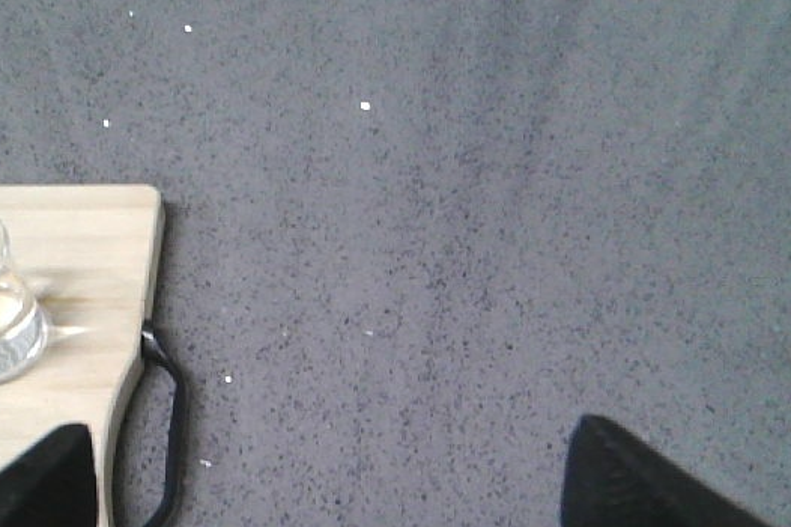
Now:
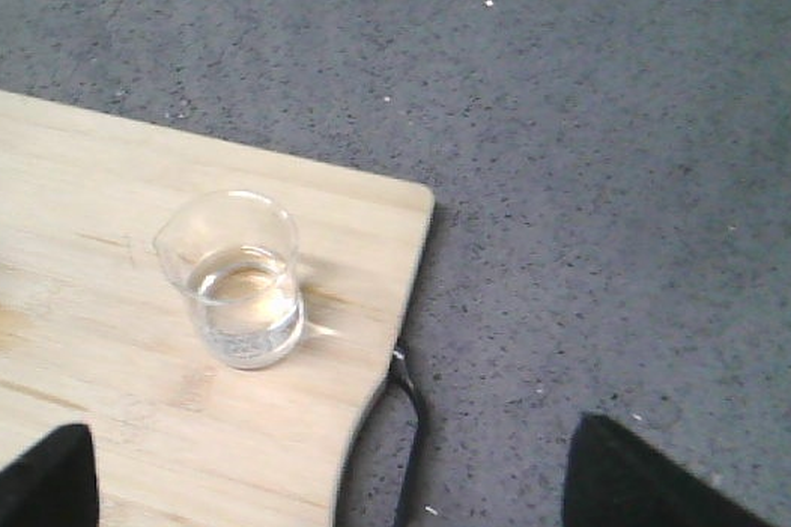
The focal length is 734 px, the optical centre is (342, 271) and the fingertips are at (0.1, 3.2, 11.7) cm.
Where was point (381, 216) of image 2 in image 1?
[111, 219]
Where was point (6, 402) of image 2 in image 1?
out of view
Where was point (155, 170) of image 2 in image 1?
out of view
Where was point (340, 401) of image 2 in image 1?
[95, 387]
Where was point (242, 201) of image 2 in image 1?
out of view
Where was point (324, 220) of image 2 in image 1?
[54, 235]
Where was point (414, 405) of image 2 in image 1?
[172, 376]
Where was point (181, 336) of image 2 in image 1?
out of view
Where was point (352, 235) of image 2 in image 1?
[85, 241]
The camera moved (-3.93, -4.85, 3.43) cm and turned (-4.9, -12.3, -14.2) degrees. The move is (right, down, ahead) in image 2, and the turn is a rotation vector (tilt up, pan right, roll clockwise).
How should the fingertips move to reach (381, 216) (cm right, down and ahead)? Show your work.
In image 1: (111, 219)
Lens distortion: small
With the camera's turn undone = (111, 219) rotated by (4.9, 12.3, 14.2) degrees = (299, 124)
Shift in y = 124 − 216 = -92 px
Pixels from centre = 124 − 271 = -147 px
Depth = (focal length × move down − pixels from centre × move ahead) / shift = (734 × (-4.85) − (-147) × 3.43) / (-92) = (-3559.9 − (-504.21)) / (-92) = -3055.69 / (-92) = 33.2 cm
Right of the camera = (x − centre x) × depth / focal length = (381 − 342) × 33.2 / 734 = 1.8 cm
Down from the camera = (y − centre y) × depth / focal length = (216 − 271) × 33.2 / 734 = -2.5 cm
From the fingertips = (right, down, depth) − fingertips = (1.8, -2.5, 33.2) − (0.1, 3.2, 11.7) = (1.7, -5.7, 21.5) cm
Would closing now pinch that exact spot? no
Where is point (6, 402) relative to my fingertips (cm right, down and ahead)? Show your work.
In image 1: out of view, so can't triangulate
Depth by eye ≈ 29.1 cm
Right of the camera ≈ -13.2 cm
Down from the camera ≈ 5.1 cm
From the fingertips = (right, down, depth) − fingertips = (-13.2, 5.1, 29.1) − (0.1, 3.2, 11.7) = (-13.3, 1.9, 17.4) cm
Would closing now pinch that exact spot? no
